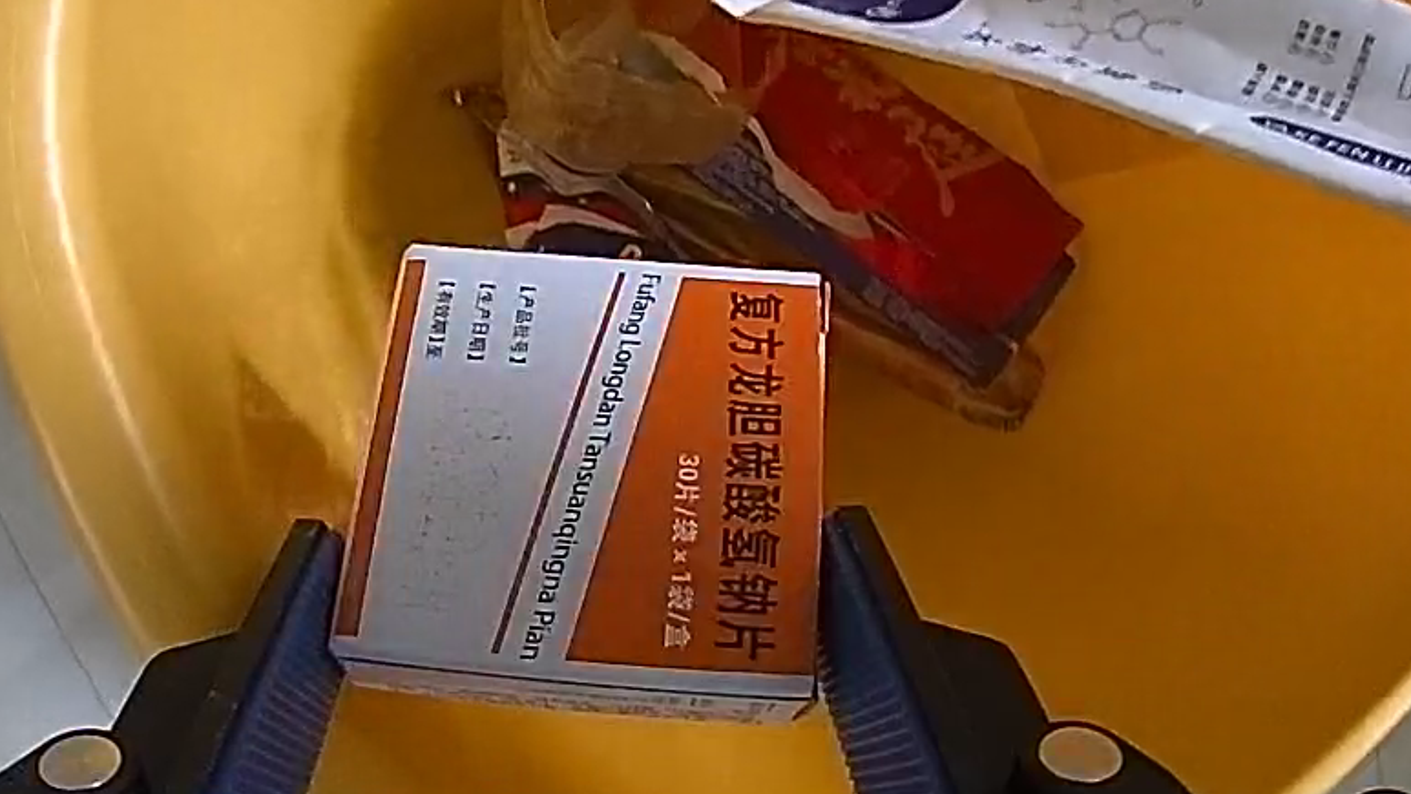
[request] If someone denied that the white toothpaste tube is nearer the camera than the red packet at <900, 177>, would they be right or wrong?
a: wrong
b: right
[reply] a
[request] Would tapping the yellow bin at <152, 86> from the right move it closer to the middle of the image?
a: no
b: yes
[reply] a
